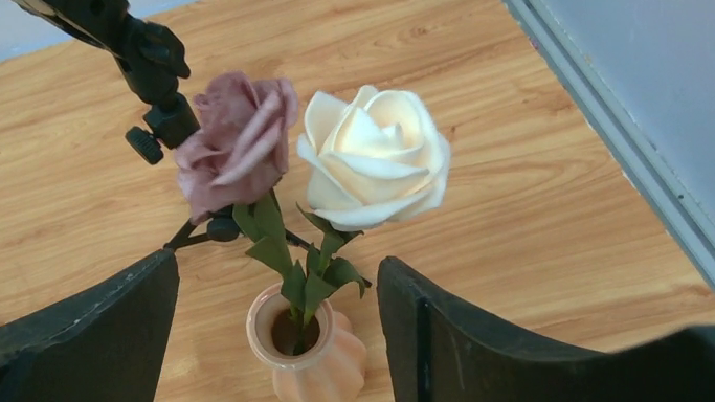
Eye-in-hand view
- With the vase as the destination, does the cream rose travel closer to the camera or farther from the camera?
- Farther.
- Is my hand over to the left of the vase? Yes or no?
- Yes.
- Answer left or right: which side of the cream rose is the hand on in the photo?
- Left.
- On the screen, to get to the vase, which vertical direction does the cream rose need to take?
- Down.
